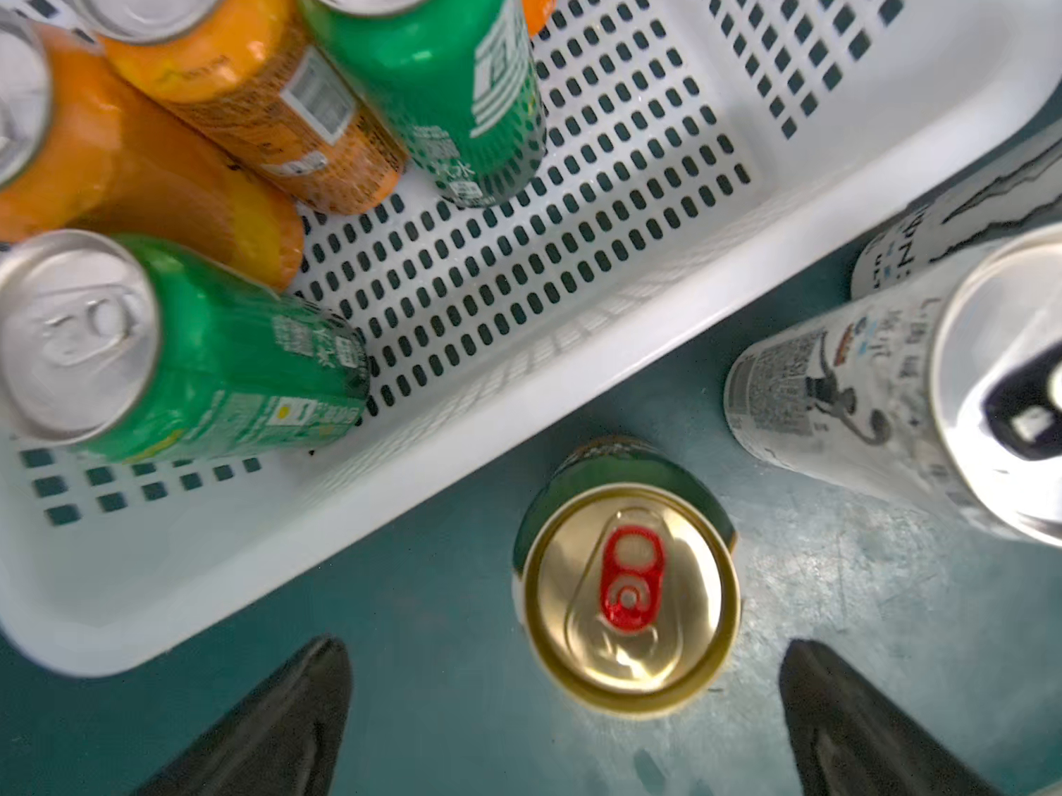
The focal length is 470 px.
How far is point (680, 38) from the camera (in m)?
0.23
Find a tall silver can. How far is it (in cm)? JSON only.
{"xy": [1026, 393], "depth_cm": 8.4}
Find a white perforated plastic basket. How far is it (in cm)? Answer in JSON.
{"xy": [758, 117], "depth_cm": 21.7}
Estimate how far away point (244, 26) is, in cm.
13.5
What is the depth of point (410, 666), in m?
0.24
